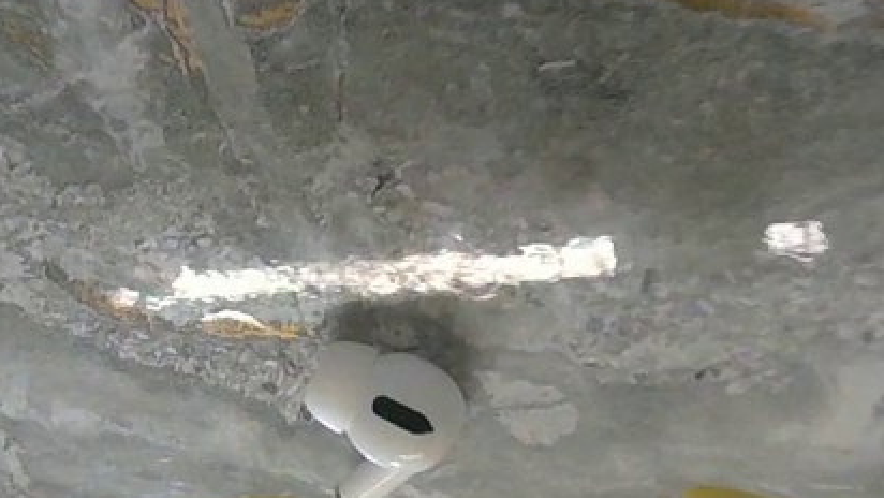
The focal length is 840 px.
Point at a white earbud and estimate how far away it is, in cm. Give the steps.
Pixel: (398, 406)
Edges: (366, 346), (410, 476)
Size in pixels = sqrt((410 - 366)^2 + (476 - 346)^2) = 137 px
Real size: about 1.9 cm
Distance = focal length * real size / size in pixels = 840 * 1.9 / 137 = 11.6 cm
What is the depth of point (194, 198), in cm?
11.1
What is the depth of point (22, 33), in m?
0.101
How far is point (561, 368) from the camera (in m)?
0.120
